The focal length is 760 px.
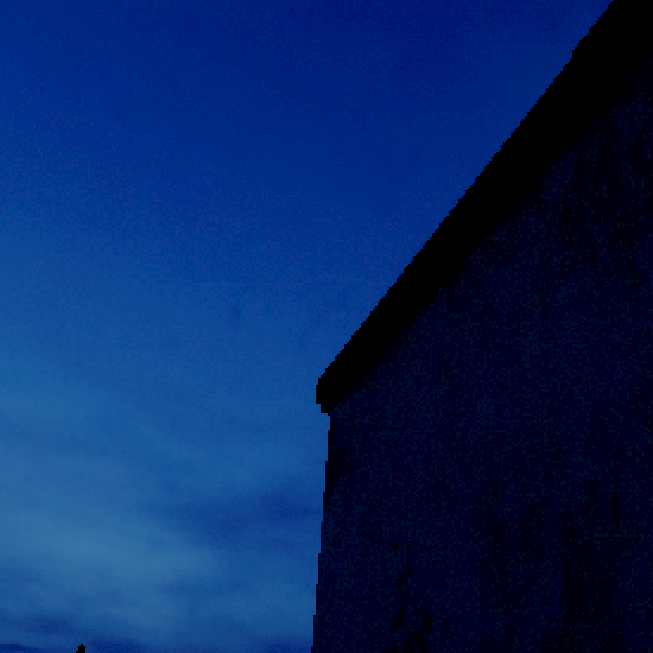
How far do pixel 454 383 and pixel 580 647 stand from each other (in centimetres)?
151

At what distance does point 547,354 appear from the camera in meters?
2.79

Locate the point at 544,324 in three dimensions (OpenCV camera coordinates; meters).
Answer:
(0.86, 0.00, 2.86)

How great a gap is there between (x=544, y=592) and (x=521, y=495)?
0.40m

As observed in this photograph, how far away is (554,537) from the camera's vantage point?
2435mm

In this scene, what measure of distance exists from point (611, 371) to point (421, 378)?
1.56m

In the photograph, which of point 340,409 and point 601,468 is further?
point 340,409

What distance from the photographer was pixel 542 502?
2557 millimetres

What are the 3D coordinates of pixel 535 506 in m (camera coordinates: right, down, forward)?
(0.76, 0.65, 2.59)

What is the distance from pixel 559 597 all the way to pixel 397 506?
1.47 m

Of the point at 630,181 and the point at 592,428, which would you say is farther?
the point at 630,181

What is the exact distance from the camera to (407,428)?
3.89 metres

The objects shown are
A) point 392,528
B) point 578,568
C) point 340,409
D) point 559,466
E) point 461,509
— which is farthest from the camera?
point 340,409

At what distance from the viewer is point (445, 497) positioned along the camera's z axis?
10.7ft

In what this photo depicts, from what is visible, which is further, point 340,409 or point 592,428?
point 340,409

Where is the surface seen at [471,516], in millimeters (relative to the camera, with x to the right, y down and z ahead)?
(611, 786, 3009)

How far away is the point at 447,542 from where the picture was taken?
314cm

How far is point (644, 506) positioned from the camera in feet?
6.77

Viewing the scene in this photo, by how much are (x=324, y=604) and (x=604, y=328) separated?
8.79 feet

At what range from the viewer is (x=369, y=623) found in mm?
3701

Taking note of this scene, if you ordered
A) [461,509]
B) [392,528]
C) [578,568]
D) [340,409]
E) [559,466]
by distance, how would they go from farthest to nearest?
1. [340,409]
2. [392,528]
3. [461,509]
4. [559,466]
5. [578,568]

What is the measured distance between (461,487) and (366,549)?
103cm

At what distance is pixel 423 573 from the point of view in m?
3.28
